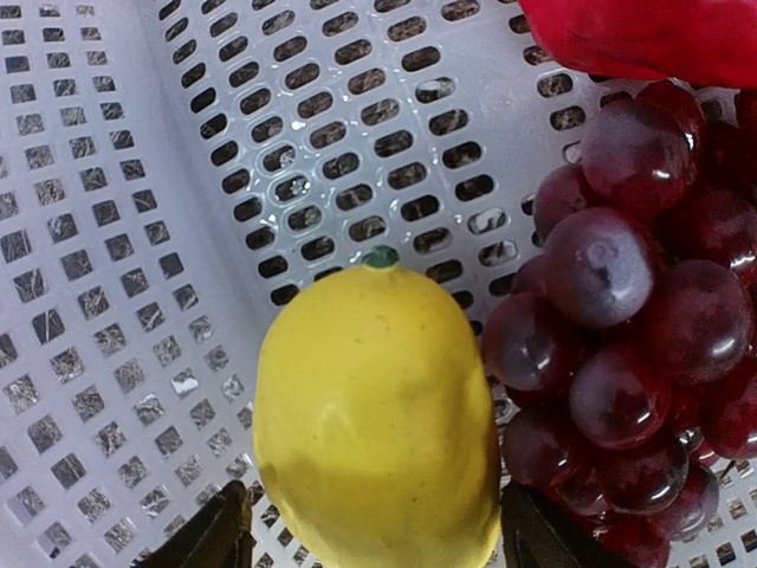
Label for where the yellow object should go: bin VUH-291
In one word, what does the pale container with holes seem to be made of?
Plastic

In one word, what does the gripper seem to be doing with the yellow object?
Grasping

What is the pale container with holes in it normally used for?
It is normally used for holding or storing things.

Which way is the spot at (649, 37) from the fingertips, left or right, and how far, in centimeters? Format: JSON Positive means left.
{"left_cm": -4}

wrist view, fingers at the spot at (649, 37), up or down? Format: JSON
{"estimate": "up"}

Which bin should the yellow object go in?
The yellow object should go in bin VUH-291.

